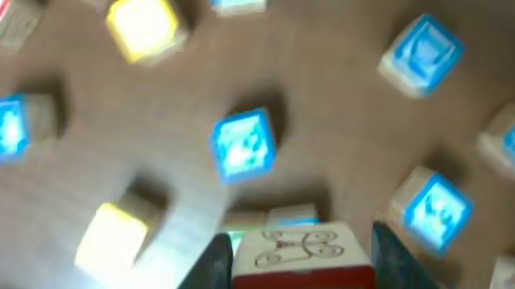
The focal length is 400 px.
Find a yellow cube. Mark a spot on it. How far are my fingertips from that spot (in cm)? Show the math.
Where the fingertips would meet: at (289, 261), depth ≈ 9.5 cm
Yellow cube: at (114, 238), depth ≈ 22.6 cm
Ahead = object depth - fingertip depth = 22.6 - 9.5 = 13.1 cm
Right of the fingertips ≈ -10.0 cm
Down from the fingertips ≈ 3.6 cm
Total distance = √(ahead² + right² + down²) = √(13.1² + (-10.0)² + 3.6²) = 16.9 cm
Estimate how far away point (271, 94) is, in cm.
25.3
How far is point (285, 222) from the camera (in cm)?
23.2
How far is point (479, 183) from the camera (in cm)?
25.5
